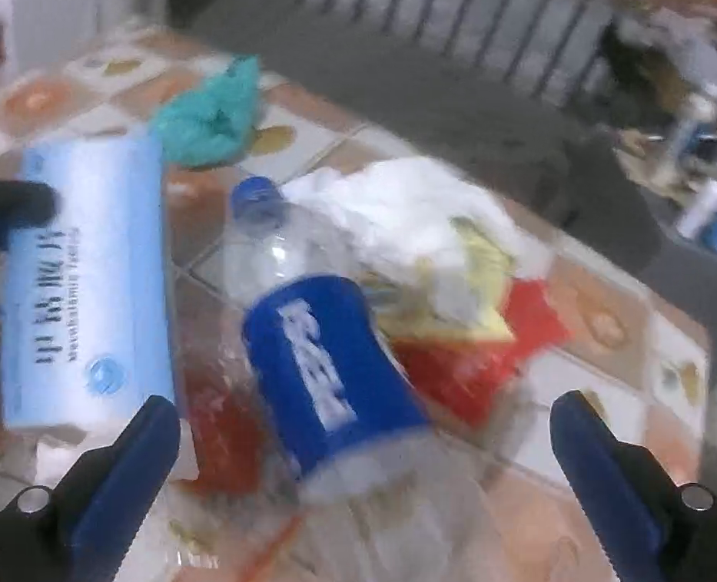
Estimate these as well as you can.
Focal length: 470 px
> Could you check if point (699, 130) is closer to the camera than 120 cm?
Yes
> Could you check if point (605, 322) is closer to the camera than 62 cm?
Yes
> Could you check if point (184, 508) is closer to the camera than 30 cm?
Yes
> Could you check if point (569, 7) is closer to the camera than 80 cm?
No
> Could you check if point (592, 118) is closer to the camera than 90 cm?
No
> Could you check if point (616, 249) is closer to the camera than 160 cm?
Yes
